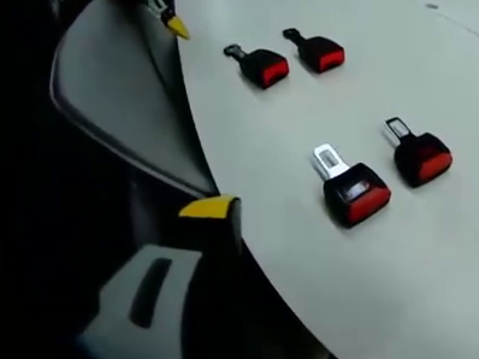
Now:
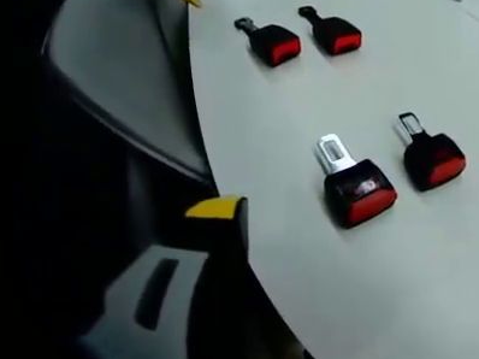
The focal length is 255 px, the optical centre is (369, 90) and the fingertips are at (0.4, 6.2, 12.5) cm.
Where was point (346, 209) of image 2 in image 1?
[345, 209]
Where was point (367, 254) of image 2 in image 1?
[369, 252]
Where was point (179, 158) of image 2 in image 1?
[185, 179]
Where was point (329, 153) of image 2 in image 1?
[324, 161]
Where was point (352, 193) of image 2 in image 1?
[349, 194]
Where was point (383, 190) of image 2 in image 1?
[377, 190]
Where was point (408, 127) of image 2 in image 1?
[395, 130]
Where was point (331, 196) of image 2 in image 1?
[331, 199]
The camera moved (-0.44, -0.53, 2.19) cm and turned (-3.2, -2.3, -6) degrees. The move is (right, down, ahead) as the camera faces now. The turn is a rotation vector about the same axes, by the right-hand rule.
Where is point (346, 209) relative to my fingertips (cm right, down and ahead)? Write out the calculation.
Same point in image 1: (345, 209)
Lens distortion: large, but it mostly cancels out here
Corrected for the turn = (345, 209) rotated by (3.2, 2.3, 6) degrees = (344, 189)
Shift in y = 189 - 209 = -20 px
Pixels from centre = 189 - 90 = 99 px
Depth = (focal length × move down - pixels from centre × move ahead) / shift = (255 × (-0.53) - 99 × 2.19) / (-20) = (-135.15 - 216.81) / (-20) = -351.96 / (-20) = 17.6 cm
Right of the camera ≈ -1.7 cm
Down from the camera ≈ 8.9 cm
Offset = (right, down, depth) - fingertips = (-1.7, 8.9, 17.6) - (0.4, 6.2, 12.5) = (-2.1, 2.7, 5.1) cm
If I closed now, would that point be between the fingertips? no
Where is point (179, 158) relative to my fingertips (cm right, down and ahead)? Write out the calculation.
Same point in image 1: (185, 179)
Lens distortion: too large to triangulate
Depth by eye ≈ 18.8 cm
Right of the camera ≈ -18.2 cm
Down from the camera ≈ 6.5 cm
Offset = (right, down, depth) - fingertips = (-18.2, 6.5, 18.8) - (0.4, 6.2, 12.5) = (-18.6, 0.3, 6.3) cm
If I closed now, would that point be between the fingertips? no
